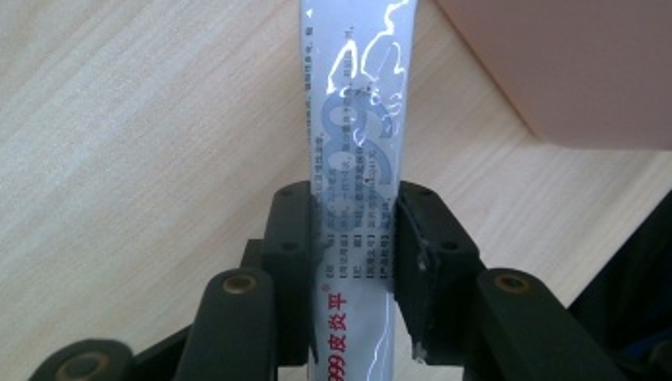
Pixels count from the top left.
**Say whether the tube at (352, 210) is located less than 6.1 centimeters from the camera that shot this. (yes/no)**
No

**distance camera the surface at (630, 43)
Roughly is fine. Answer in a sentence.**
The camera sees the surface at (630, 43) at a depth of 12 centimeters.

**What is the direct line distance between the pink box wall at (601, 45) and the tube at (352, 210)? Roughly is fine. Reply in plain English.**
Straight-line distance, the pink box wall at (601, 45) to the tube at (352, 210): 10 centimeters.

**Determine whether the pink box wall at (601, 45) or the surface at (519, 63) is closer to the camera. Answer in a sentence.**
Checking the pink box wall at (601, 45) against the surface at (519, 63), the one with less depth is the pink box wall at (601, 45).

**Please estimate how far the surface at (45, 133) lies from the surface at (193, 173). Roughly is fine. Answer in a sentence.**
The surface at (45, 133) and the surface at (193, 173) sit about 5 centimeters from each other.

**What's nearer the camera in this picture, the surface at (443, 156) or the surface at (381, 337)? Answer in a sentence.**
Between the surface at (443, 156) and the surface at (381, 337), the one closer to the camera is the surface at (381, 337).

